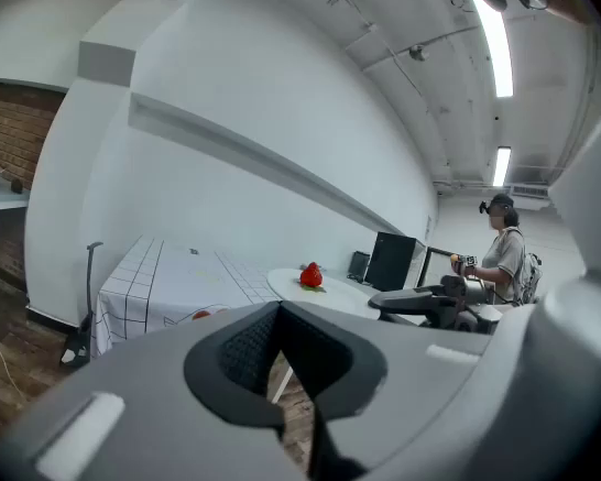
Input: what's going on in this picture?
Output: it's a wide, warped view from a gripper in a white-walled room, with tables ahead and a person in a cap and headset standing off to the right.
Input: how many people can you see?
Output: just one
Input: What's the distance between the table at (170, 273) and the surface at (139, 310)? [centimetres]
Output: 20.4
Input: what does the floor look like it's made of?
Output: it looks like wood, or something with a wood-style finish.
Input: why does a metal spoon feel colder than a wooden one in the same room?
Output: metal conducts heat away from your hand faster than wood does, so it feels colder even at the same temperature.
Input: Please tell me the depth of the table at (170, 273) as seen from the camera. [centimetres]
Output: 46.3
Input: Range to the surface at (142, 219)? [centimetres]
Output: 68.3
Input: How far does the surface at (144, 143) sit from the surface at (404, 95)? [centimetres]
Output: 287.1
